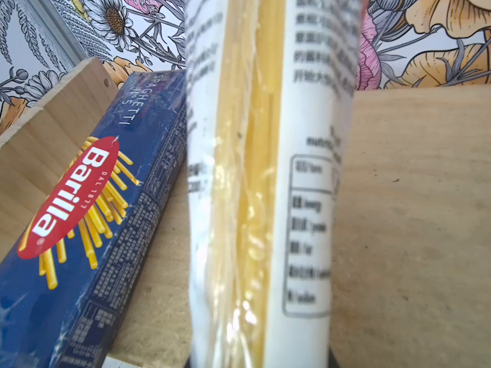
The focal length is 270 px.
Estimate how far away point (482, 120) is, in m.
0.18
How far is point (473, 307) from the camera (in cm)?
11.8
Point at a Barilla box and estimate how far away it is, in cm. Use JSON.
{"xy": [31, 339], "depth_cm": 11.1}
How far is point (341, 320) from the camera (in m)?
0.13
